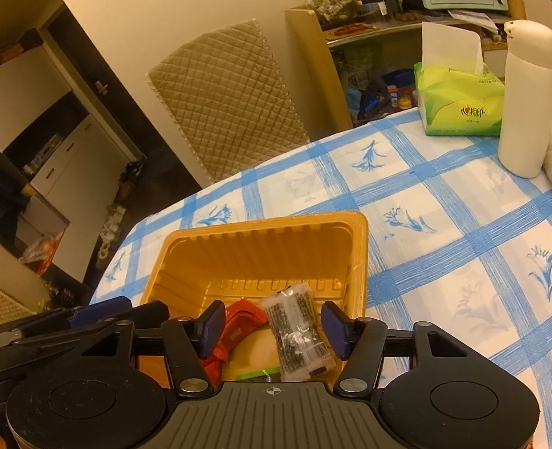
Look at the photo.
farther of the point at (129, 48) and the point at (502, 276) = the point at (129, 48)
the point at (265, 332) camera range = 24.6 cm
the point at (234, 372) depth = 23.0 cm
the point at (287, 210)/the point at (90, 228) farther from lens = the point at (90, 228)
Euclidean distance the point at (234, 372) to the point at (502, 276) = 27.0 cm
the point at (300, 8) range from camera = 77.1 cm
